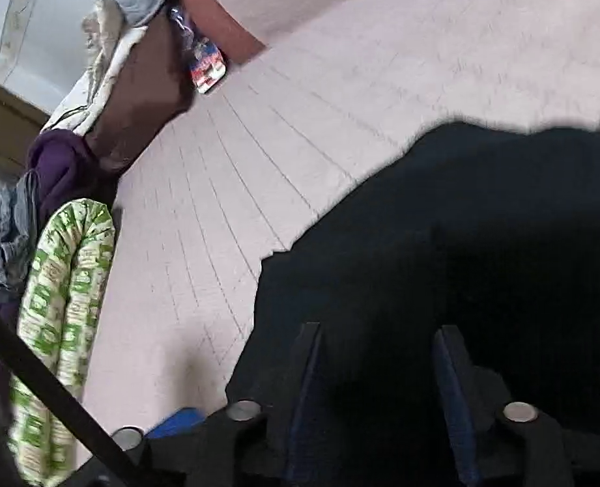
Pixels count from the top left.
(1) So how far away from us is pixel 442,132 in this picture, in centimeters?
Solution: 20 centimeters or so.
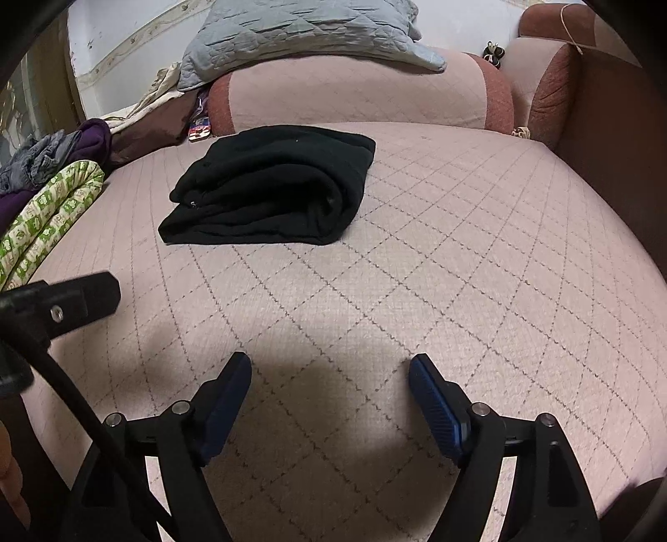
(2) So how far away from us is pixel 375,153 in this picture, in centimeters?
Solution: 31 centimeters or so.
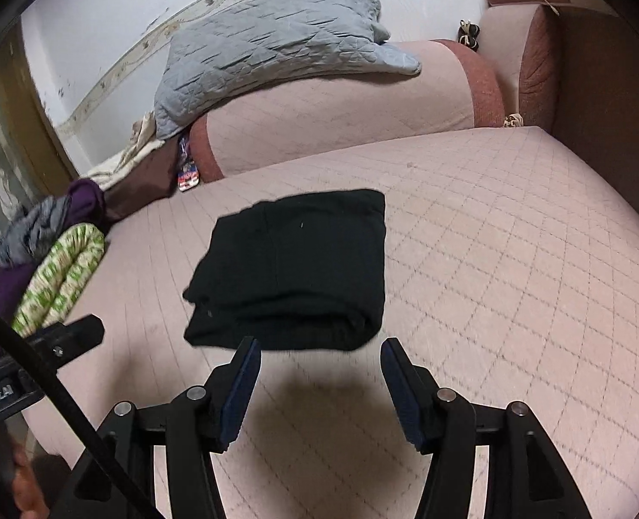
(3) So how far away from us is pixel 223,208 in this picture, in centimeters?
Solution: 46 centimeters or so.
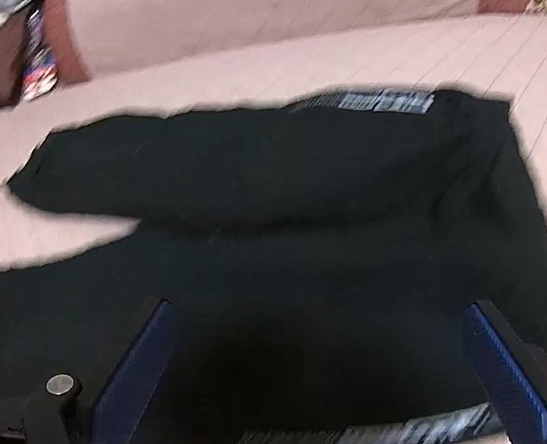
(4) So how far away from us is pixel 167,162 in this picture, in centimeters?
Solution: 35 centimeters or so.
